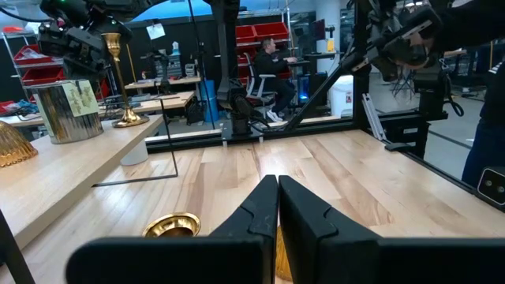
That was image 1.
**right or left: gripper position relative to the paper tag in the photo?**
right

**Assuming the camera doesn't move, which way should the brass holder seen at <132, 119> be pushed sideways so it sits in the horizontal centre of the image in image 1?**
right

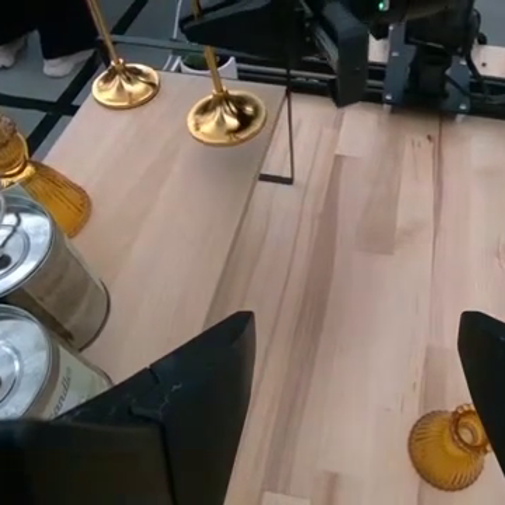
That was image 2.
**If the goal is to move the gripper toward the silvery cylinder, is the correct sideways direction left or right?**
left

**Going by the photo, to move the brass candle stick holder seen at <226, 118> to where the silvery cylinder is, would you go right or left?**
left

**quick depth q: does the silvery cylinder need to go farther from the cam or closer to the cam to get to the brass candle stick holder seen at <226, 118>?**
farther

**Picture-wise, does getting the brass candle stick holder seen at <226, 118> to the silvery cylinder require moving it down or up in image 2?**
down

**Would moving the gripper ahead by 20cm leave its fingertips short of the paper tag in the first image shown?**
yes

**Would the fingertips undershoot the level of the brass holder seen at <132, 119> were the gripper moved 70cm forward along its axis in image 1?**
no

